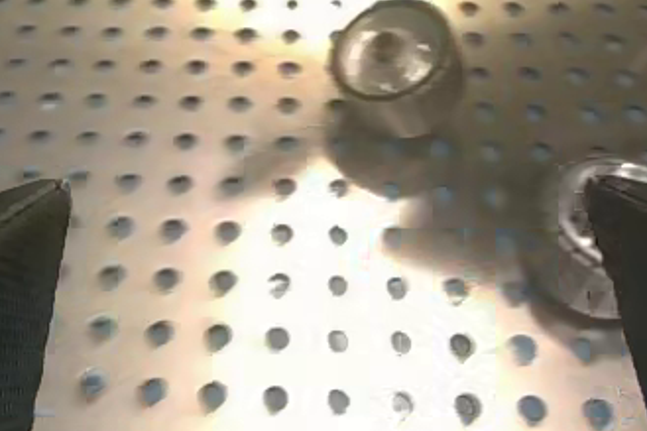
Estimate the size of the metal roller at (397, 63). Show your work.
Actual size ≈ 3.8 cm
Edges: (364, 13), (437, 122)
Apparent size = √((437 - 364)² + (122 - 13)²) = 131 px
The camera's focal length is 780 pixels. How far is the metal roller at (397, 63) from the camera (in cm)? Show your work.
Depth = focal length · actual size / apparent size = 780 · 3.8 / 131 = 22.6 cm
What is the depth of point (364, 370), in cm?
18.6
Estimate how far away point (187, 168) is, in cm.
22.5
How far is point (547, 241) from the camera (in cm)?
18.8
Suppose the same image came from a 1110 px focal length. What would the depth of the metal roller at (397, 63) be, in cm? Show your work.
Depth = focal length · actual size / apparent size = 1110 · 3.8 / 131 = 32.2 cm
